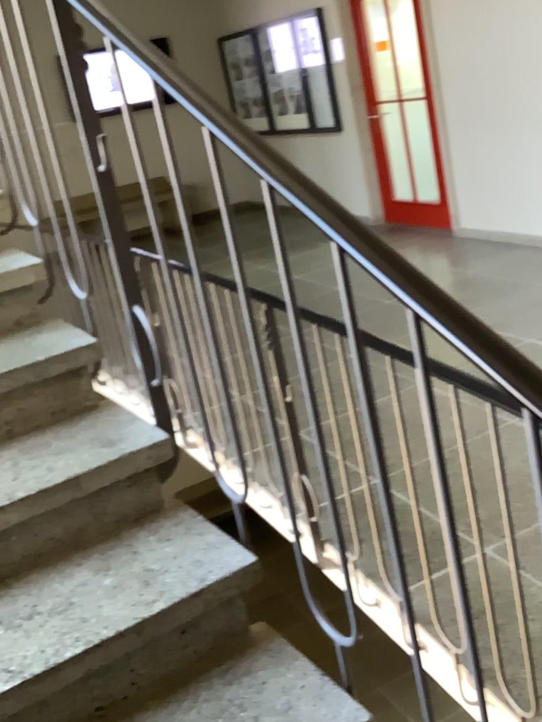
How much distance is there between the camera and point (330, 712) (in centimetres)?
143

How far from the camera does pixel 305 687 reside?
1.49 meters

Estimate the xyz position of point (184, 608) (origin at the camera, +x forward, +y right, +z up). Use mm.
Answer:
(1570, -147, -425)

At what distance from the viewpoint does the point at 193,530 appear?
5.84 feet

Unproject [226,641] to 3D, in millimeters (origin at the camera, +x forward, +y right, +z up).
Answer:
(1649, -79, -506)

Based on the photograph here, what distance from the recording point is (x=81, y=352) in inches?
81.2

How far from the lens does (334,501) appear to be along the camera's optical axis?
127 inches

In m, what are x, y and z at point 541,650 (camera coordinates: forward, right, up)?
(2.00, 0.60, -0.64)

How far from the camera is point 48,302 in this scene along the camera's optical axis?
2290 millimetres

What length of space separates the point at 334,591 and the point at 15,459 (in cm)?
155

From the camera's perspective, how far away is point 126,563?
1.69m

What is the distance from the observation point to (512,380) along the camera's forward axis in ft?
3.23

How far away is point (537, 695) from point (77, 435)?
1170 mm

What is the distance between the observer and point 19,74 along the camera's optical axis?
6.54 ft
